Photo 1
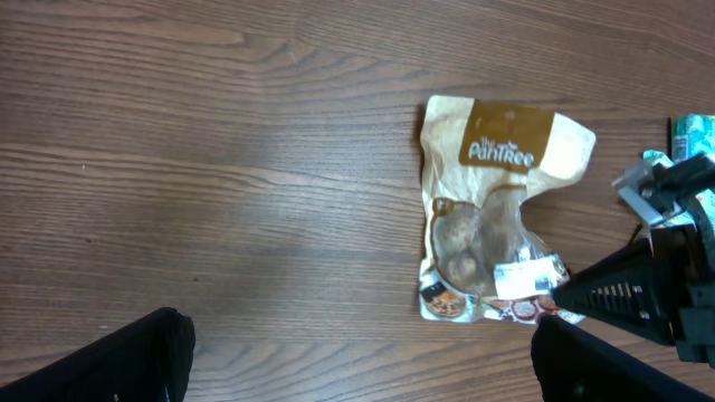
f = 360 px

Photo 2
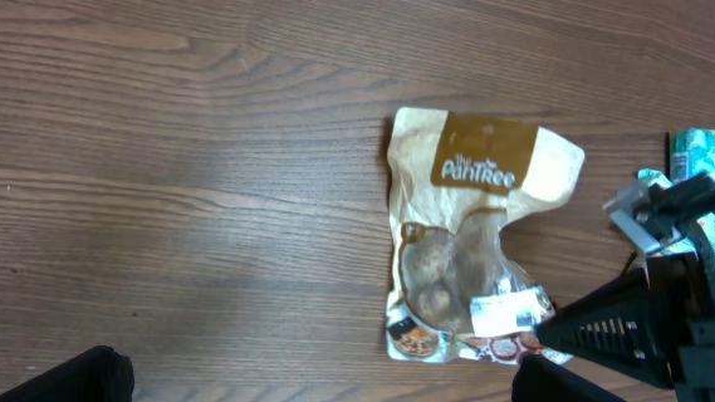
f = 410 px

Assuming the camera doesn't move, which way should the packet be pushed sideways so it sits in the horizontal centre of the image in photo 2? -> left
